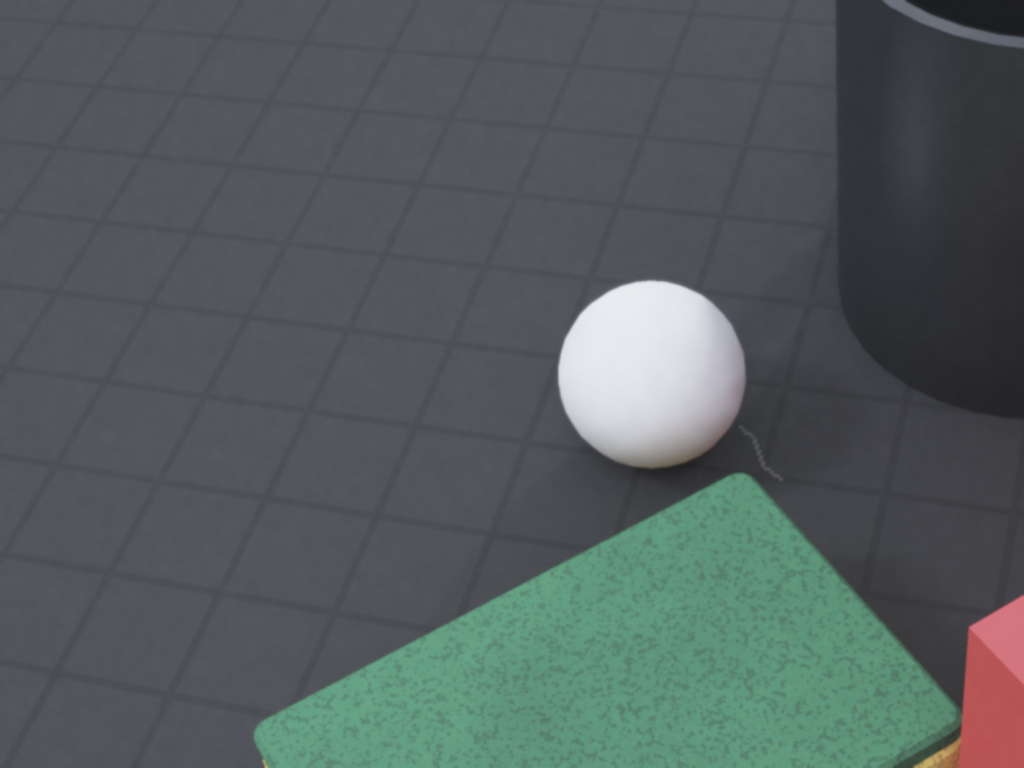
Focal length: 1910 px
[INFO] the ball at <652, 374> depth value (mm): 388
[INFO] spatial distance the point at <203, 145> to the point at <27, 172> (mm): 49
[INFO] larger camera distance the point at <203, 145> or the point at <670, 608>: point at <203, 145>
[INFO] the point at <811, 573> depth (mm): 353
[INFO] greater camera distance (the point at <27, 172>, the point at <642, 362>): point at <27, 172>
